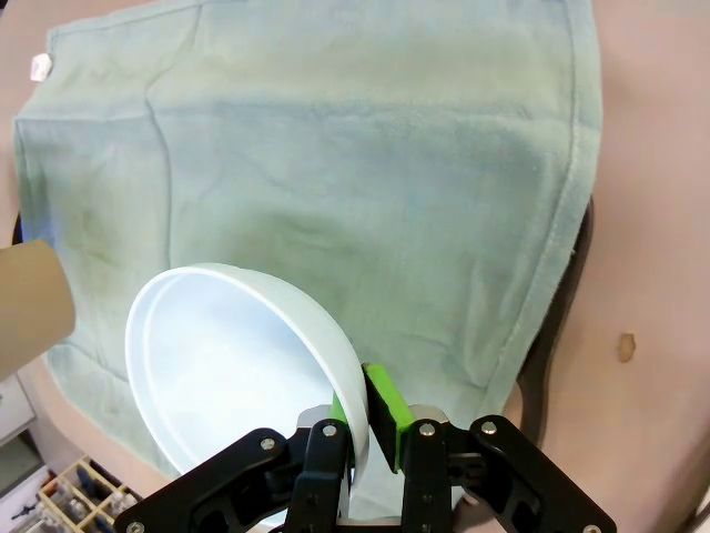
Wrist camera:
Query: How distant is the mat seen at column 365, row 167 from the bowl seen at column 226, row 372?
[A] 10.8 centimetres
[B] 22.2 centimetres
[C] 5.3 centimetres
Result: A
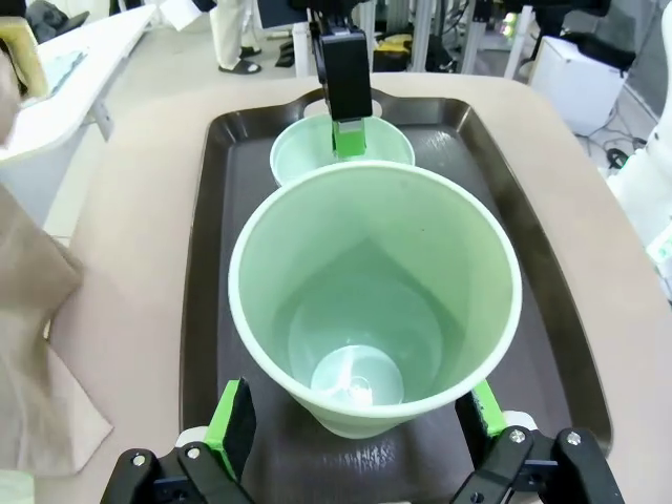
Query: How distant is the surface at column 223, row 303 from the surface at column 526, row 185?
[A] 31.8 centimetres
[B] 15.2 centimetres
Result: A
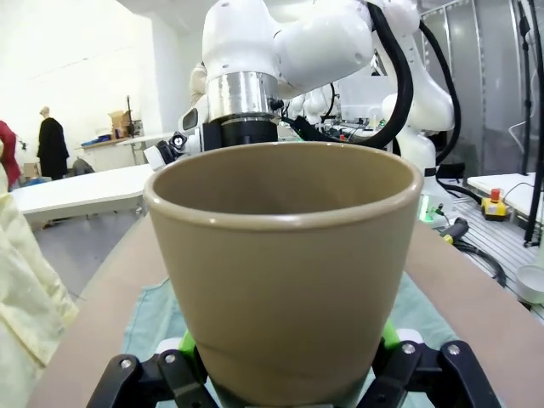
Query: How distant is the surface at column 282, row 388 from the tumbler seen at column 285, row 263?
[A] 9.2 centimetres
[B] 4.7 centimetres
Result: B
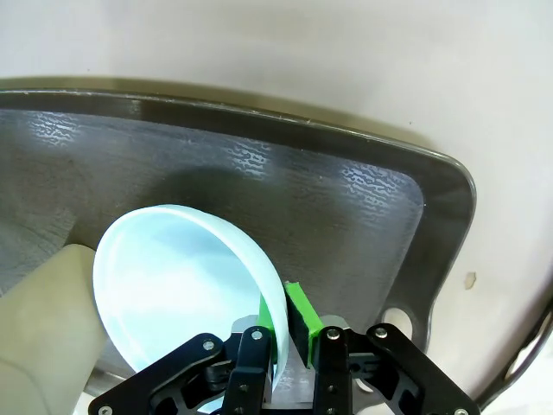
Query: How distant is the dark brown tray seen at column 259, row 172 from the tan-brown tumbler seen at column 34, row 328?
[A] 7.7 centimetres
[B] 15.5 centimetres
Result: B
